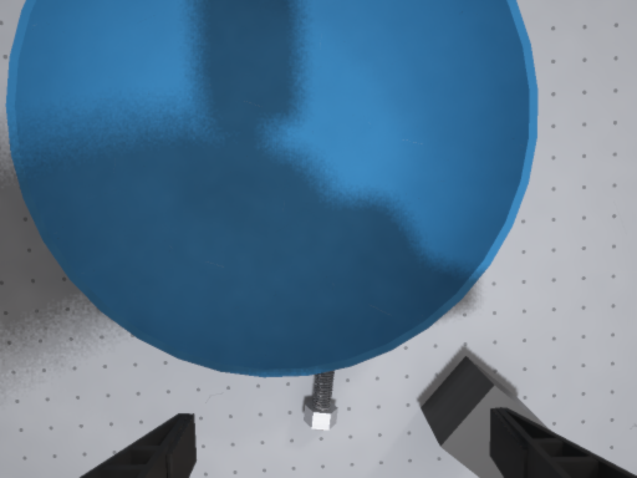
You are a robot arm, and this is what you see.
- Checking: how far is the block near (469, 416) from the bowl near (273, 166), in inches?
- 4.9 inches
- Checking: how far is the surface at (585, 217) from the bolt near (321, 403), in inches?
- 5.5 inches
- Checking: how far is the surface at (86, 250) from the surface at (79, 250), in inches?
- 0.1 inches
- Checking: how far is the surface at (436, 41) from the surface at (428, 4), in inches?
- 0.5 inches
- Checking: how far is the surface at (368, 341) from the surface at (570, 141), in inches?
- 4.8 inches
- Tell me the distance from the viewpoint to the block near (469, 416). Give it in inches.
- 6.8 inches
